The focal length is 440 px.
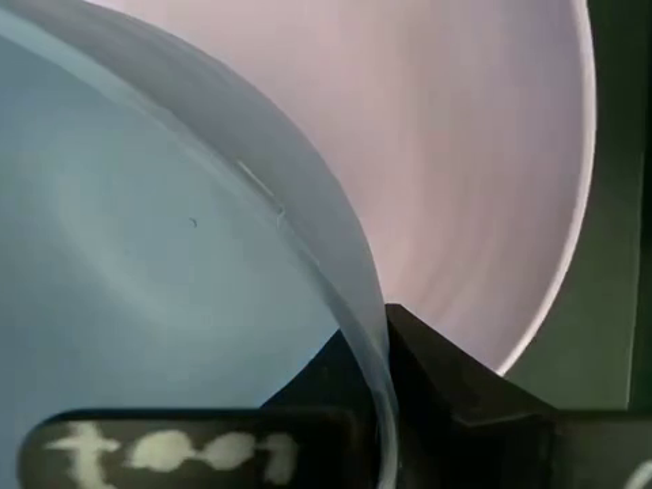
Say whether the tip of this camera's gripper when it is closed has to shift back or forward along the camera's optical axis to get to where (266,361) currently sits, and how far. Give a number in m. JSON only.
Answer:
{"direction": "forward", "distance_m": 0.020}

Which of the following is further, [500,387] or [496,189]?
[496,189]

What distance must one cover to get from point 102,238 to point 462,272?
106 millimetres

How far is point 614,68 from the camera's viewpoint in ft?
0.35

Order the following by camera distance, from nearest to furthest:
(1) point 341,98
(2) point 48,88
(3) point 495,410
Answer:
1. (3) point 495,410
2. (2) point 48,88
3. (1) point 341,98

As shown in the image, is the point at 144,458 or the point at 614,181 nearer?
the point at 144,458

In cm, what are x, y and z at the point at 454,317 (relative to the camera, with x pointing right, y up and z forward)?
(3.9, -2.2, 13.2)

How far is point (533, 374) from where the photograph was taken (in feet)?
0.52

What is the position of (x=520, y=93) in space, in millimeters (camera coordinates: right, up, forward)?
(52, 40, 115)

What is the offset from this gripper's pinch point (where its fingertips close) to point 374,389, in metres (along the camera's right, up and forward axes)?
(-0.007, -0.002, -0.042)

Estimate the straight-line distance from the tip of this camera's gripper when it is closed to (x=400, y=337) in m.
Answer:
0.02

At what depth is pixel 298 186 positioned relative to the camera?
0.07 m

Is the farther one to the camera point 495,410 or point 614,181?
point 614,181

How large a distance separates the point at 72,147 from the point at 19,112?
0.51 inches

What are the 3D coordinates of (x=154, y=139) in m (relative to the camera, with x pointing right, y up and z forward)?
(-0.042, 0.026, 0.109)

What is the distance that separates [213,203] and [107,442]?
0.09m

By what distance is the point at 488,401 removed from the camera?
5.9cm

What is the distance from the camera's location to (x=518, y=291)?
4.50 inches

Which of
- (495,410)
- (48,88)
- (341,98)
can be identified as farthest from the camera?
(341,98)

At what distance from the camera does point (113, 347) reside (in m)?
0.14

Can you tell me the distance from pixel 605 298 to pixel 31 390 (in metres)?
0.18

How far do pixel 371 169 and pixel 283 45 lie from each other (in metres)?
0.04

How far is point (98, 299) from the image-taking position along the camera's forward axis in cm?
13.8

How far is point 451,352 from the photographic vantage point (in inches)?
3.02

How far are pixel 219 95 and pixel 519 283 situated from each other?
0.285 feet

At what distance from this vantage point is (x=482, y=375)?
68 millimetres

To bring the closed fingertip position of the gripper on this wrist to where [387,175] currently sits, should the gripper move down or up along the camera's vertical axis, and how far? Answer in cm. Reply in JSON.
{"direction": "up", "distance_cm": 4.1}
